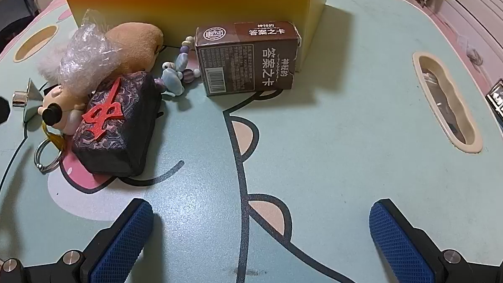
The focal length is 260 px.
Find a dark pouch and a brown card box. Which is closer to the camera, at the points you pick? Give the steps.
Dark pouch: pixel (120, 124), depth ≈ 11.2 cm
Brown card box: pixel (248, 58), depth ≈ 13.8 cm
Comparison: 11.2 < 13.8
Closer: dark pouch
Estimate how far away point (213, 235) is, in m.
0.107
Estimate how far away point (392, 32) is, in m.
0.212
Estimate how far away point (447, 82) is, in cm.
17.3
